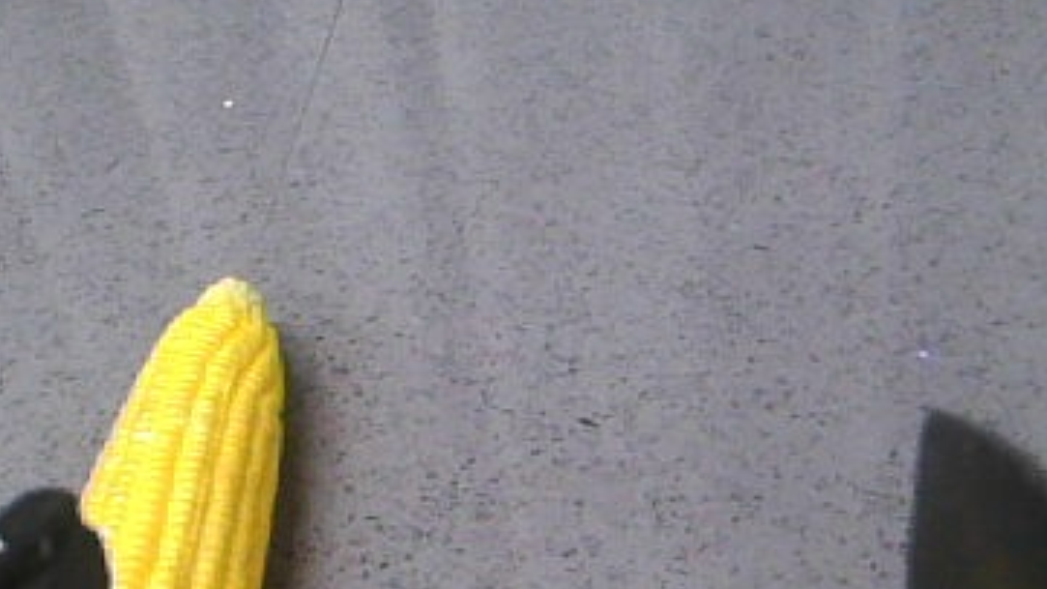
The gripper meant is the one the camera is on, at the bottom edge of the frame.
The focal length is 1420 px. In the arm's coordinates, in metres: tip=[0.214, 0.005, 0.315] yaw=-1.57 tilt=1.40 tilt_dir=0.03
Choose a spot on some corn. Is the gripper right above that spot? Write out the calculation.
Corn: at (181, 491)
Spot straight below the gripper: below the picture
Error right in the picture ≈ -0.106 m
Error up in the picture ≈ 0.188 m
Picture right, in the arm's axes = (cos(yaw), sin(yaw)) = (cos(-1.57), sin(-1.57)) = (0.001, -1.000)
Picture up, in the arm's axes = (-sin(yaw), cos(yaw)) = (1.000, 0.001)
Move = error right * picture right + error up * picture up = -0.106 * (0.001, -1.000) + 0.188 * (1.000, 0.001) = (0.188, 0.106) m
Target = tip + move = (0.214, 0.005) + (0.188, 0.106) = (0.402, 0.111) m
Distance to move = sqrt(0.188^2 + 0.106^2) = 0.216 m
Lined up (within 0.02 m)? 0.216 >= 0.02, so no
